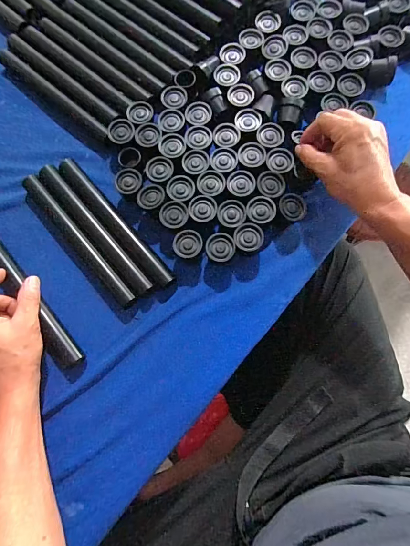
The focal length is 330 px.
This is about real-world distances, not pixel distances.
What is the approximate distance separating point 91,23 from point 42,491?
602 mm

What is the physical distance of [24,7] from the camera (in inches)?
19.32

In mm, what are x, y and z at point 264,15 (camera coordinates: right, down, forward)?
(84, -365, 463)

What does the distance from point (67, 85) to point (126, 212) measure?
217 millimetres

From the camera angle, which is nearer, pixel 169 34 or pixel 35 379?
pixel 35 379

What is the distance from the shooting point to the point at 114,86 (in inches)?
18.02

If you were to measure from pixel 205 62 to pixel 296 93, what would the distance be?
132mm

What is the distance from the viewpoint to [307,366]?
472 millimetres

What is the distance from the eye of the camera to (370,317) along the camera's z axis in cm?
48.9

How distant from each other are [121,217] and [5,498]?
1.011 feet

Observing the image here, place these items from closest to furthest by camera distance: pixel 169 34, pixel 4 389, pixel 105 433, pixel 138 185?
pixel 4 389 → pixel 105 433 → pixel 138 185 → pixel 169 34

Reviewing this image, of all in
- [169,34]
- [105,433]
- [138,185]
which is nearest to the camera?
[105,433]

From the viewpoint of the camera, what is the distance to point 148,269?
1.313ft

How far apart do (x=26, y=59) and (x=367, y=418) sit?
27.47 inches

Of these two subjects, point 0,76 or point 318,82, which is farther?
point 0,76

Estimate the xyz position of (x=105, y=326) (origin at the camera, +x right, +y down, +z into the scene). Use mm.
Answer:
(-120, 65, 393)

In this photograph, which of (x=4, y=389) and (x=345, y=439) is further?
(x=345, y=439)

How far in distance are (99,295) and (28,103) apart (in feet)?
1.028

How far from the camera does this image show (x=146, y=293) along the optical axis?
396 mm

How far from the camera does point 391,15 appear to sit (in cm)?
45.5

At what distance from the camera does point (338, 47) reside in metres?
0.448

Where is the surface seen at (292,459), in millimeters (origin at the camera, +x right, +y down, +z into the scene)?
(113, 243, 424)

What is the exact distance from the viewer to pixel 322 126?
1.167 feet
